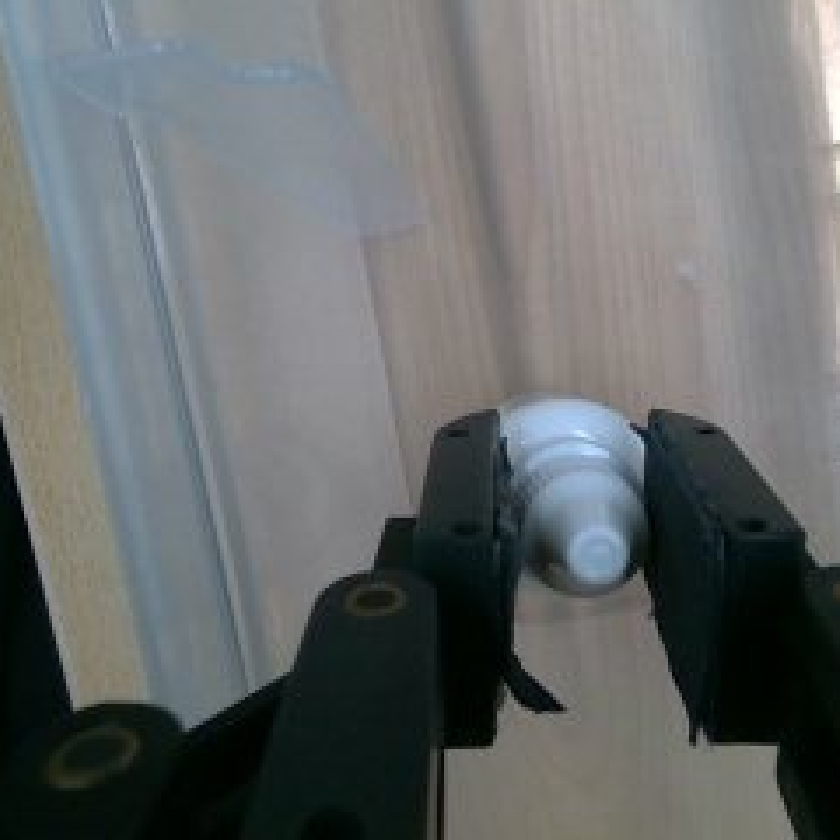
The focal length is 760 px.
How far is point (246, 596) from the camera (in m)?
0.175
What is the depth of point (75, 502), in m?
0.173
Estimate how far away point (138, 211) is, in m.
0.165
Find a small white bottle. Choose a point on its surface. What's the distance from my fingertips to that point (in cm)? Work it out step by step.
Where the fingertips would meet: at (569, 464), depth: about 11.2 cm
Small white bottle: at (575, 446), depth: about 10.2 cm
Forward = object depth - fingertip depth = 10.2 - 11.2 = -1.0 cm
Right of the fingertips: about 0.0 cm
Down from the fingertips: about -0.3 cm
Straight-line distance = sqrt(forward^2 + right^2 + down^2) = sqrt((-1.0)^2 + 0.0^2 + (-0.3)^2) = 1.0 cm
